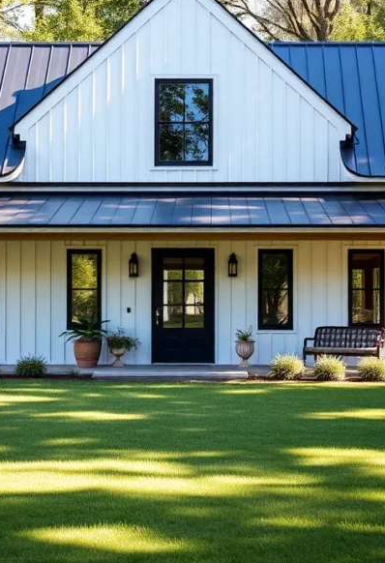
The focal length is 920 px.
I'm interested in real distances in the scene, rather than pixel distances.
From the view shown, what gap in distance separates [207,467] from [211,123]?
12102mm

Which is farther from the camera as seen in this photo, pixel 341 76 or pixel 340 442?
pixel 341 76

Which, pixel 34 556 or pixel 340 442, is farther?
pixel 340 442

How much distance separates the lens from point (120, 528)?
5990 mm

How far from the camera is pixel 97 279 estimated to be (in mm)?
18629

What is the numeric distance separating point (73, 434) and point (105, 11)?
28136 millimetres

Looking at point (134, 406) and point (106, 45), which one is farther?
point (106, 45)

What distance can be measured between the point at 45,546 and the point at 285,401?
734cm

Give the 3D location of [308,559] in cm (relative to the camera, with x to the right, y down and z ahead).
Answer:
(66, 158, 537)

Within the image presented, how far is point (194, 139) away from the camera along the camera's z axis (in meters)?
19.1

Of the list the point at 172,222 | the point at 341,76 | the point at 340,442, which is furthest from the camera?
the point at 341,76

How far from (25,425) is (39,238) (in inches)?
288

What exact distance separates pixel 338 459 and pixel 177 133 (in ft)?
38.8

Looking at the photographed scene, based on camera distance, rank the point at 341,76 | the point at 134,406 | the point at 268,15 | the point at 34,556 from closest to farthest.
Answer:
the point at 34,556
the point at 134,406
the point at 341,76
the point at 268,15

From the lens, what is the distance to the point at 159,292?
1860 centimetres

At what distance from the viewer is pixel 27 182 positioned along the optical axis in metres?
19.1

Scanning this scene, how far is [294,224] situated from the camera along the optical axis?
16.4 meters

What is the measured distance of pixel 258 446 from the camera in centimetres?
898

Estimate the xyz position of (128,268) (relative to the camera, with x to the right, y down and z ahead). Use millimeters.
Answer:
(-1297, -267, 18603)

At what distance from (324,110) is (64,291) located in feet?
21.3

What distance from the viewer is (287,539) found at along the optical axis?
5.77m

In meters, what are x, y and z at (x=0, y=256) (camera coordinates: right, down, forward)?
(-3.87, -0.50, 18.58)

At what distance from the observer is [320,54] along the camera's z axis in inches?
846
